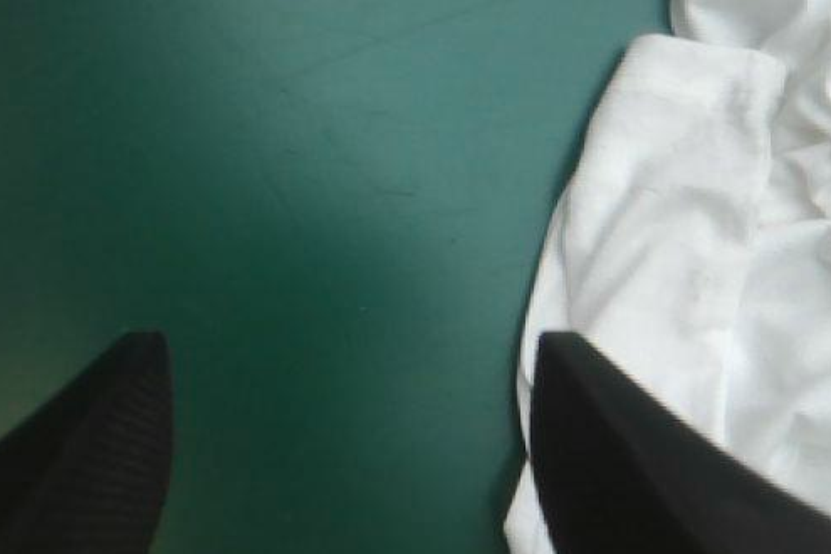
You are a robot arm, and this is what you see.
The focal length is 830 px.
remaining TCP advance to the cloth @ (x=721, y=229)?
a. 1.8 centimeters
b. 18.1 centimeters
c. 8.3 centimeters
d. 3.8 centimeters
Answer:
b.
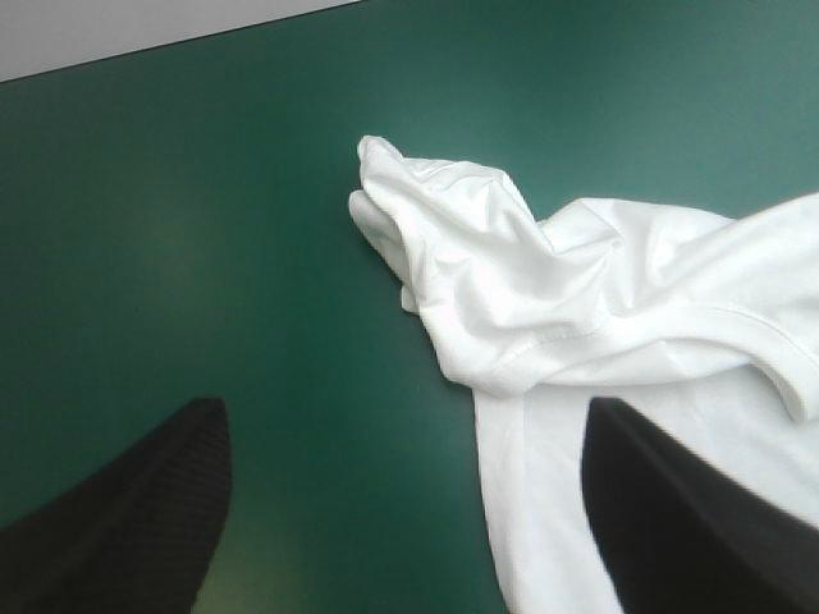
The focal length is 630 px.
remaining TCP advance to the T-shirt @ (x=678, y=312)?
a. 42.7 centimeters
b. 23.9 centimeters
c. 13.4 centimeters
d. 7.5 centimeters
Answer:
b.
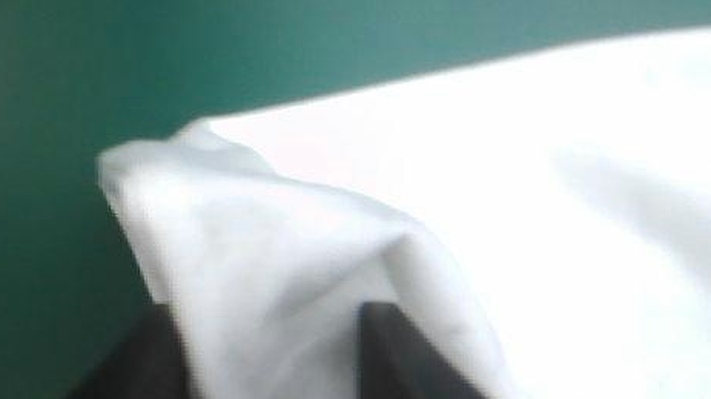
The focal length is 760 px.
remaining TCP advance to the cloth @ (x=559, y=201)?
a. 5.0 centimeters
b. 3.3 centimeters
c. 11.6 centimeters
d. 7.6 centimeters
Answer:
a.
